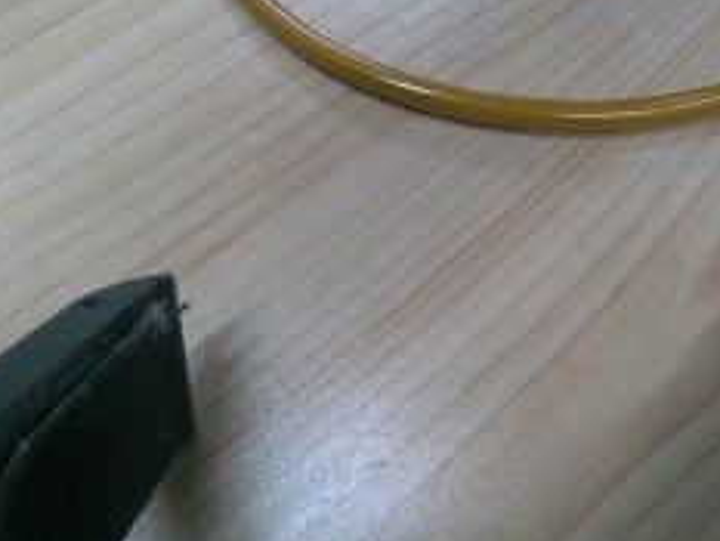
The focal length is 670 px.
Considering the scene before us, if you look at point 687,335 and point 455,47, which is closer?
point 687,335

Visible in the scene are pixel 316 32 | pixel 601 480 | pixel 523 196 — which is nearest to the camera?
pixel 601 480

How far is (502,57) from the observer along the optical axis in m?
0.124

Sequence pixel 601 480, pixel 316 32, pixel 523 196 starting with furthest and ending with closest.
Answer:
pixel 316 32 → pixel 523 196 → pixel 601 480

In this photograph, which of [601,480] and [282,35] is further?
[282,35]

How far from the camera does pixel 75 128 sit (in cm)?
12.8

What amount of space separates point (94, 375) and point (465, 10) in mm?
97

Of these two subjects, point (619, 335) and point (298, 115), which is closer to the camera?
point (619, 335)

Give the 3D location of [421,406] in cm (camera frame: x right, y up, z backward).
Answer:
(0.9, -2.0, -9.8)

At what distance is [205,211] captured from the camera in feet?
0.384

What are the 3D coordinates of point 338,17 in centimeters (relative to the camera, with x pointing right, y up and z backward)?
(-0.4, 5.0, -13.2)

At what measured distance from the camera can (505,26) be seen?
0.127 metres

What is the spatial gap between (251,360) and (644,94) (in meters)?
0.082

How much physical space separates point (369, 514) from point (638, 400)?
4.2 centimetres

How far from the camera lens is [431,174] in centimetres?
11.5

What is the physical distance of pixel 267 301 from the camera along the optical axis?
10.8 cm

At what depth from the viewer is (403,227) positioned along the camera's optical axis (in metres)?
0.111

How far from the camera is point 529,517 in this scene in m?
0.090

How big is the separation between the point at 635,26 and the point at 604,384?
7.2 cm

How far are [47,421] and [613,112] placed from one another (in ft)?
0.310

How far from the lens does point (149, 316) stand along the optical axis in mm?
80

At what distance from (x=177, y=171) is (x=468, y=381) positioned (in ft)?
0.205

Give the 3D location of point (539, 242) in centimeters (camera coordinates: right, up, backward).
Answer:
(2.9, 0.5, -10.7)
